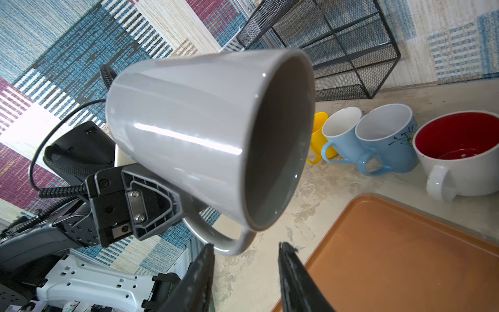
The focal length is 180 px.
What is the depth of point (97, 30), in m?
0.53
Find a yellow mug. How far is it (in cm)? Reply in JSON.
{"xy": [317, 133], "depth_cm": 42.9}
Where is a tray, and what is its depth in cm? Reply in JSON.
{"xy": [390, 260], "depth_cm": 26.1}
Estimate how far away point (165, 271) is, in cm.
73.9
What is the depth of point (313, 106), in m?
0.10
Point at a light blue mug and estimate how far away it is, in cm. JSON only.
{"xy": [385, 129], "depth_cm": 33.9}
